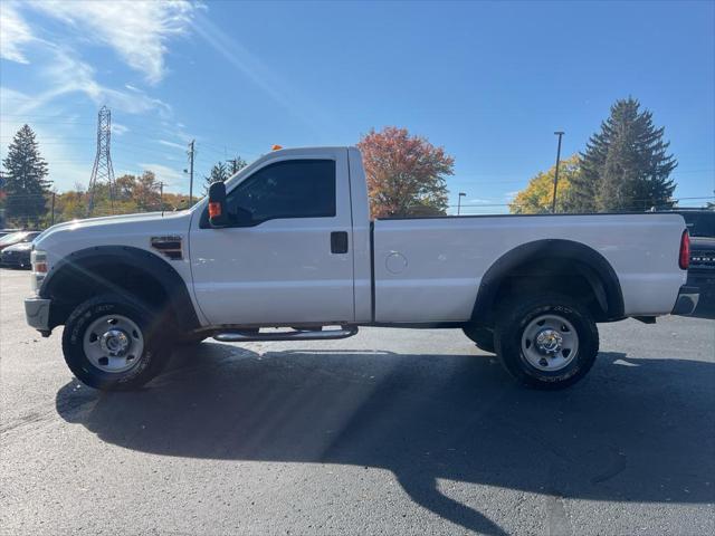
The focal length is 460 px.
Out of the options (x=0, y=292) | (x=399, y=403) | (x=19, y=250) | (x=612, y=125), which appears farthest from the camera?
(x=612, y=125)

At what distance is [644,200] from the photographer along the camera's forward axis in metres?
48.4

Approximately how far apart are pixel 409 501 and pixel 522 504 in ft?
2.05

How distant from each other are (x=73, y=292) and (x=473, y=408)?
3816 mm

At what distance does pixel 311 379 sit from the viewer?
468 centimetres

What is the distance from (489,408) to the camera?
3922 millimetres

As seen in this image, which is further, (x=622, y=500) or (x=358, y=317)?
(x=358, y=317)

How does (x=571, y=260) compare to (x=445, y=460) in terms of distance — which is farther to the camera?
(x=571, y=260)

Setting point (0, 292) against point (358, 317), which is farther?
point (0, 292)

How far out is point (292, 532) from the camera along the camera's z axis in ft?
7.79

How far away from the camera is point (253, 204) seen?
4230 millimetres

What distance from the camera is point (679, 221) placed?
4.20 meters

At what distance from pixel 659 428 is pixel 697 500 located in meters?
1.02

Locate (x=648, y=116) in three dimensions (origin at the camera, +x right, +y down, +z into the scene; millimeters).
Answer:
(35921, -18685, 57156)

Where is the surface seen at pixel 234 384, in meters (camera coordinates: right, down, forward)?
(-1.20, 1.14, 4.52)

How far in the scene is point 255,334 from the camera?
14.1ft

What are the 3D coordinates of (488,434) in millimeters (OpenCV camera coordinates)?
(971, 1235, 3424)

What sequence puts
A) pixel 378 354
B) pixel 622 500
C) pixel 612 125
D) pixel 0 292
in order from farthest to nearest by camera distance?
pixel 612 125 → pixel 0 292 → pixel 378 354 → pixel 622 500

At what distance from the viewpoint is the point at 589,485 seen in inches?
109

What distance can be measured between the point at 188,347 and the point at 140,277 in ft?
5.78

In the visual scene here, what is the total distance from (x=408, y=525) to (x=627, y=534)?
110 centimetres

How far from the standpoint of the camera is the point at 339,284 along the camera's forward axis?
4191 millimetres

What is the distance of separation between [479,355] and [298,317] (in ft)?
7.98
